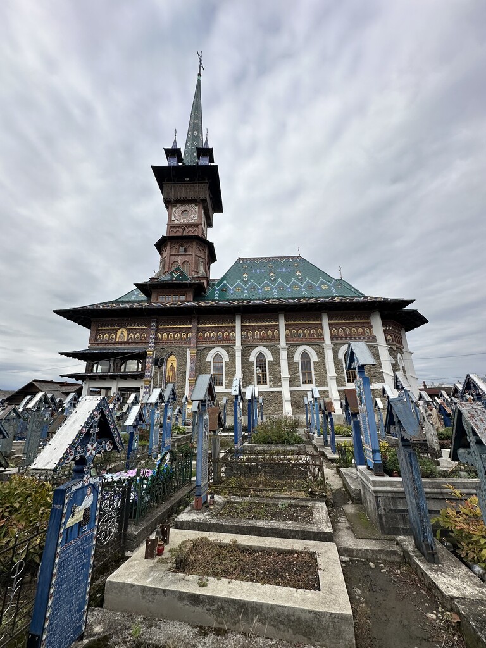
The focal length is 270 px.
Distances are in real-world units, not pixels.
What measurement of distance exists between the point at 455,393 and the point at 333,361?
8.69 m

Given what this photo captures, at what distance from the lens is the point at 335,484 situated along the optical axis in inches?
252

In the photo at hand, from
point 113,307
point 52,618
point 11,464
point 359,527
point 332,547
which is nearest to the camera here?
point 52,618

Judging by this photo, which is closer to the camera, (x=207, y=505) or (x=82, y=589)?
(x=82, y=589)

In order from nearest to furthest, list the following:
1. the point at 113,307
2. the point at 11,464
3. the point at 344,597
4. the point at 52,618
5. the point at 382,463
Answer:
the point at 52,618
the point at 344,597
the point at 382,463
the point at 11,464
the point at 113,307

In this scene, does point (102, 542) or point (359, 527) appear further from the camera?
point (359, 527)

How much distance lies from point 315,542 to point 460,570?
1.60m

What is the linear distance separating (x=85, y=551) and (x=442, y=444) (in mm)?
12125

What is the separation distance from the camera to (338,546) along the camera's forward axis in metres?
3.80

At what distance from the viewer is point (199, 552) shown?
338 centimetres

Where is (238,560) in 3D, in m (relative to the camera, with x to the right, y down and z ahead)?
(-0.06, 2.88, 3.27)

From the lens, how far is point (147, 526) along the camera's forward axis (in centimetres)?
418

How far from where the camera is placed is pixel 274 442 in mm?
10289

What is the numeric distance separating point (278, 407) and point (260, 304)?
7.60 metres

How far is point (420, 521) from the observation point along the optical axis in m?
3.31

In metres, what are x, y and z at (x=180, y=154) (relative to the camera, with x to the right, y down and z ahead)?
(-6.99, -18.87, 29.89)

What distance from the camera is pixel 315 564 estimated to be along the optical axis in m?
3.19

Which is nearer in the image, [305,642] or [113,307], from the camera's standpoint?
[305,642]

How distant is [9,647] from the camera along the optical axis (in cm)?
239

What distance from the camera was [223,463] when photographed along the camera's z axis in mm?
6656

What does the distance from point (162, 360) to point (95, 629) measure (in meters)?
18.4

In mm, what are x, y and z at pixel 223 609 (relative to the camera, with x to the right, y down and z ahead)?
(-189, 2704, 2547)

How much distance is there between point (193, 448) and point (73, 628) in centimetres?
784
